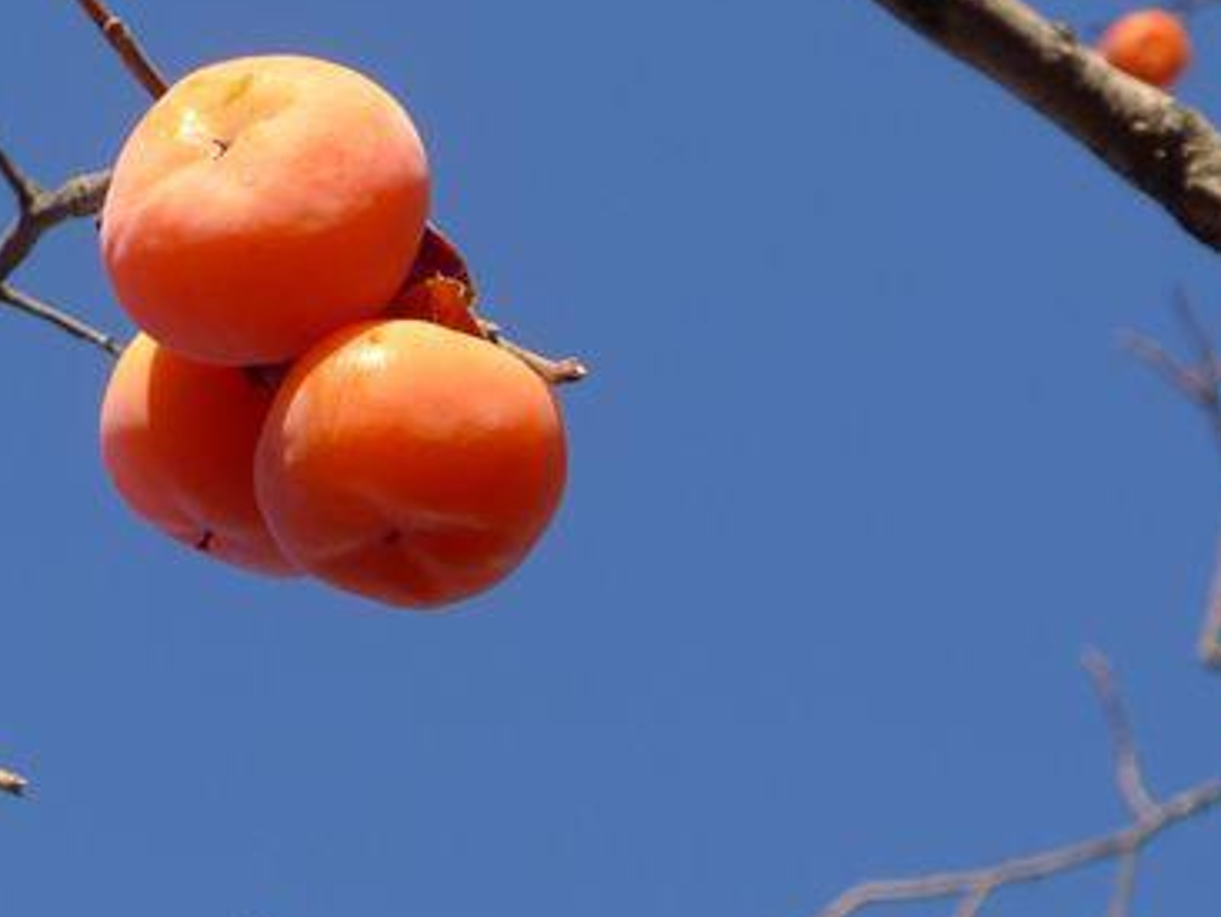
what depth is the persimmon at <265, 208> at
No need to be exact.
Answer:
About 755 mm.
how wide would u say the persimmon at <265, 208> is
No need to be exact.
Answer:
About 68 mm.
Tell me the distance from the camera to the cluster of persimmon at <315, 345>. No need to be exact.
Answer:
About 776 mm.
How long does the cluster of persimmon at <315, 345> measure from end to end? No need to be exact.
Answer:
About 118 mm.
